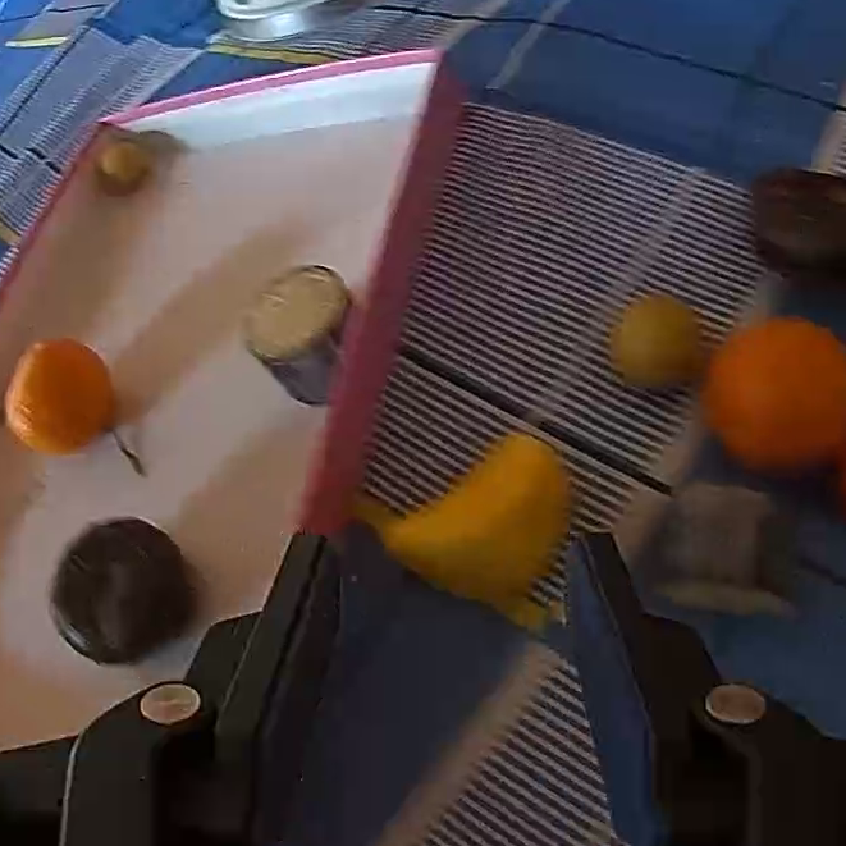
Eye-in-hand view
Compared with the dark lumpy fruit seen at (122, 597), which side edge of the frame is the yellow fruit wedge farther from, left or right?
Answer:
left
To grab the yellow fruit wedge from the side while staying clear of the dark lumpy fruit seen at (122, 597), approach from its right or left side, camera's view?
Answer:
right
